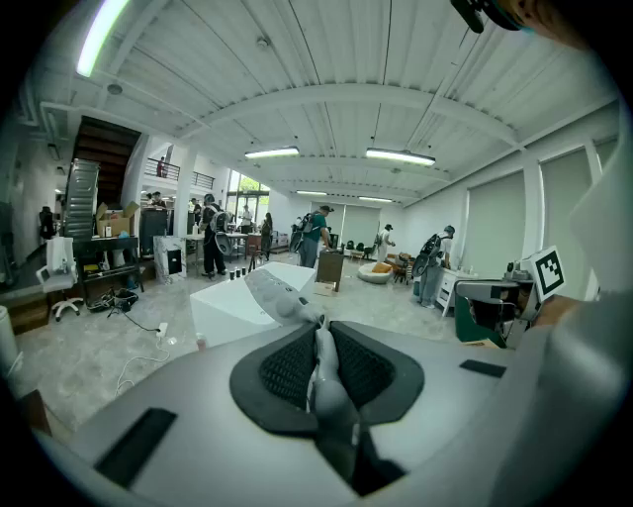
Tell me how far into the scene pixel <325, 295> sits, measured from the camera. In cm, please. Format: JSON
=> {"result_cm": 270.8}
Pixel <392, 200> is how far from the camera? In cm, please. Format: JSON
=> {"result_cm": 485.7}
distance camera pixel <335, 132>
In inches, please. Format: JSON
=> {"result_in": 86.3}
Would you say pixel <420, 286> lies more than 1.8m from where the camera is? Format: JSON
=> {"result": true}
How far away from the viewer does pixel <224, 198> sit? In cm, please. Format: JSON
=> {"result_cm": 485.3}
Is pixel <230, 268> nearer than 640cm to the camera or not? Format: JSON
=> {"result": true}
